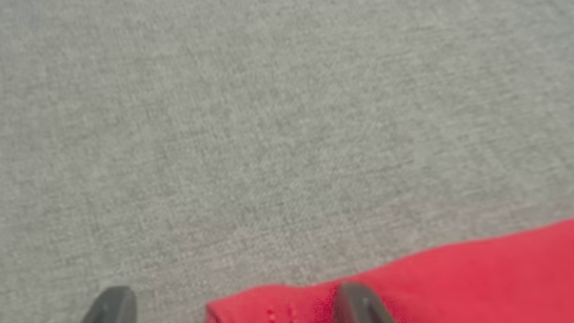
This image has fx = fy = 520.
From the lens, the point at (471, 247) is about 0.113 m away.
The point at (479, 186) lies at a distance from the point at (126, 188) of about 0.082 m.
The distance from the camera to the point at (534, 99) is 0.146 m.
